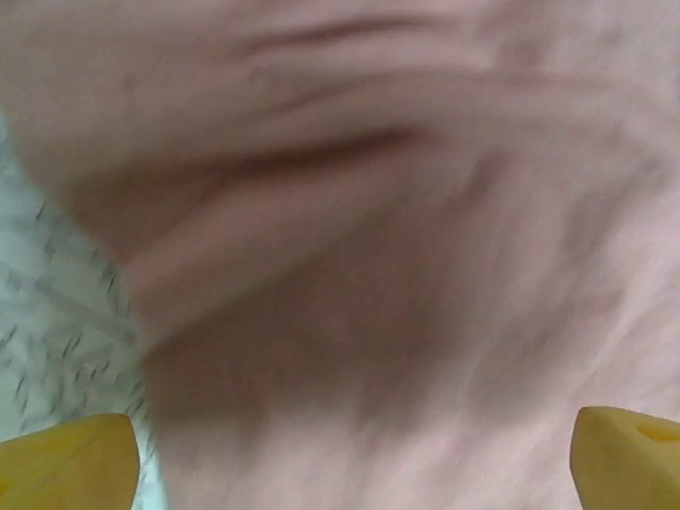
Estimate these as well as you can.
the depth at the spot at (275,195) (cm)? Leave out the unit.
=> 11.1
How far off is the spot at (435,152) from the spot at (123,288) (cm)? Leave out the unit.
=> 6.8
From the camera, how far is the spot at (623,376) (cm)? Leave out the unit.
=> 13.3
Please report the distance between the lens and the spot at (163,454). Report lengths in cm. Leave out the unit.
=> 11.8
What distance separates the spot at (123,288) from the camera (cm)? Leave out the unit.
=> 11.0
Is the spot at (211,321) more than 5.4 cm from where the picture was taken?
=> yes
